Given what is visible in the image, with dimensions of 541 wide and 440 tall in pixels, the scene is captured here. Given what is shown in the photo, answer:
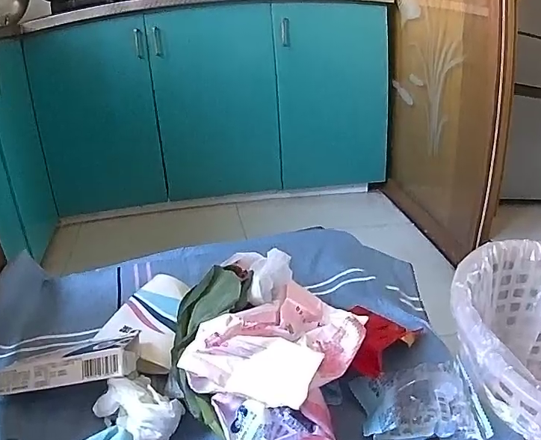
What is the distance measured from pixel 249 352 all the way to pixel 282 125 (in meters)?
1.448

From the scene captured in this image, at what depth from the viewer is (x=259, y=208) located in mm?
1704

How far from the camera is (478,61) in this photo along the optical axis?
1.118 metres

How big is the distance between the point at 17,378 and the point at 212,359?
0.617 ft

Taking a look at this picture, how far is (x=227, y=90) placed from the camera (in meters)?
1.558

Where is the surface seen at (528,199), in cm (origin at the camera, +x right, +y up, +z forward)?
(112.9, 14.2, 179.1)

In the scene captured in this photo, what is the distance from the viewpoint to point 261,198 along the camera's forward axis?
5.788ft

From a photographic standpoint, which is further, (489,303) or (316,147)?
(316,147)

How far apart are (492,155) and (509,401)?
39.10 inches

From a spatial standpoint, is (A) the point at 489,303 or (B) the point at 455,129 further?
(B) the point at 455,129

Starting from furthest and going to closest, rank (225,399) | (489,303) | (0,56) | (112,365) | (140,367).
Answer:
(0,56) → (489,303) → (140,367) → (112,365) → (225,399)

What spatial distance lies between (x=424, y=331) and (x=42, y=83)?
4.853 ft

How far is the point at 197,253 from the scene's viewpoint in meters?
0.520

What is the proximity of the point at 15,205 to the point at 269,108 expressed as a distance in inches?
35.82

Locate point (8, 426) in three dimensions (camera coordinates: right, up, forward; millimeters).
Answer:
(-218, -164, 308)

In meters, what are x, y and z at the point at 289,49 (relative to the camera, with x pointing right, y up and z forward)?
(0.076, 0.600, 1.537)

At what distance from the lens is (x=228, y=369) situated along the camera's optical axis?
0.879 feet

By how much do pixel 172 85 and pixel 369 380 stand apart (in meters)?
1.380

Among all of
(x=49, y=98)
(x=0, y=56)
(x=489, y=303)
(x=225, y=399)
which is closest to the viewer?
(x=225, y=399)

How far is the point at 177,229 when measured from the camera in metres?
1.572

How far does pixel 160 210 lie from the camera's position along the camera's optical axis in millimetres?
1706

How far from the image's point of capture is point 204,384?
262 millimetres

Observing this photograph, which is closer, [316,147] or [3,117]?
[3,117]
